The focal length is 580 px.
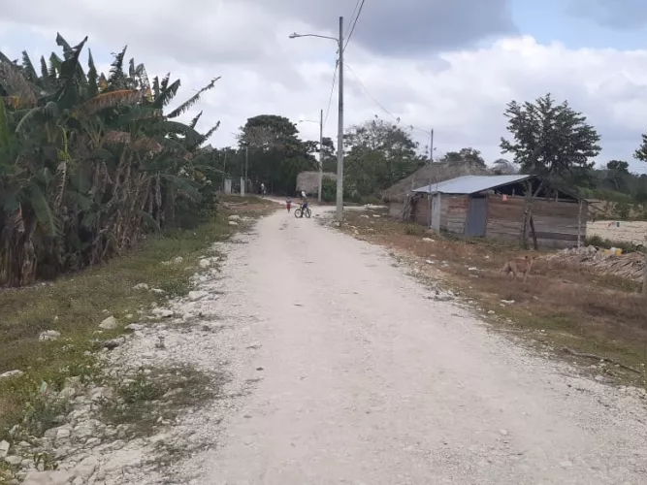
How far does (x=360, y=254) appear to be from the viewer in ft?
49.3

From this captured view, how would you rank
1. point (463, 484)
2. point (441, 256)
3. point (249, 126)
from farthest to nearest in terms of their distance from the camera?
point (249, 126) → point (441, 256) → point (463, 484)

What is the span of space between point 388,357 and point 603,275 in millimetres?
9580

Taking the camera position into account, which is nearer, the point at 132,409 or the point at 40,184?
the point at 132,409

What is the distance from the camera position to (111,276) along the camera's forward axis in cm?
1136

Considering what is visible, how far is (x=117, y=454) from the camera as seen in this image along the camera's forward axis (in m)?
4.32

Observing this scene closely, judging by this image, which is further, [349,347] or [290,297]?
[290,297]

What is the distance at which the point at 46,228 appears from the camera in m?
12.5

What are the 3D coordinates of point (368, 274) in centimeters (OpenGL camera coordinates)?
(92, -65, -1196)

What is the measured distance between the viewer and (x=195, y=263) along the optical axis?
13110 millimetres

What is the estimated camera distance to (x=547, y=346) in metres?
7.28

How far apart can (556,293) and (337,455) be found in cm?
780

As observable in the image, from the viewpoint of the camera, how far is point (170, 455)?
4.28m

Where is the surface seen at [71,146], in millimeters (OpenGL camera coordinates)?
(-6103, 2313, -14193)

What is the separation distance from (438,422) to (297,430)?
46.4 inches

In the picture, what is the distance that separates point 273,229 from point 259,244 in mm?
5298

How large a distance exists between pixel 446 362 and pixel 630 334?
11.9 ft

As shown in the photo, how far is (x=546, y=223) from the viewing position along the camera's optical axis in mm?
22738

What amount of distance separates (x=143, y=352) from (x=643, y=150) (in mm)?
29498

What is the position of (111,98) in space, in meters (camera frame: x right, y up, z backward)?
(-4.73, 3.21, -13.05)

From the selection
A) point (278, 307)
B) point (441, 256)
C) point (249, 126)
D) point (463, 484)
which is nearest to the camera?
point (463, 484)

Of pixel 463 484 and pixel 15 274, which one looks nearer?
pixel 463 484

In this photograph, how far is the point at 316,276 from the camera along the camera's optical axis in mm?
11535
